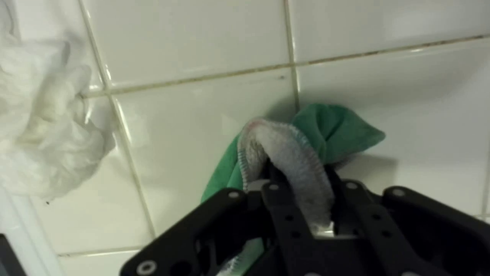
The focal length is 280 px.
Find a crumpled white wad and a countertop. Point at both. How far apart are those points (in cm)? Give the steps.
Crumpled white wad: at (49, 127), depth: about 15.9 cm
Countertop: at (183, 50), depth: about 16.0 cm
Offset across the image: about 8.7 cm
Depth offset = 16.0 - 15.9 = 0.1 cm
Straight-line distance = sqrt(offset across the image^2 + depth offset^2) = sqrt(8.7^2 + 0.1^2) = 8.7 cm
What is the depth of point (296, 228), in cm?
9.2
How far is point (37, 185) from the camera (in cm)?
15.9
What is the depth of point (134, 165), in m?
0.186
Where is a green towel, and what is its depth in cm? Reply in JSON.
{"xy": [337, 132], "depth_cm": 15.5}
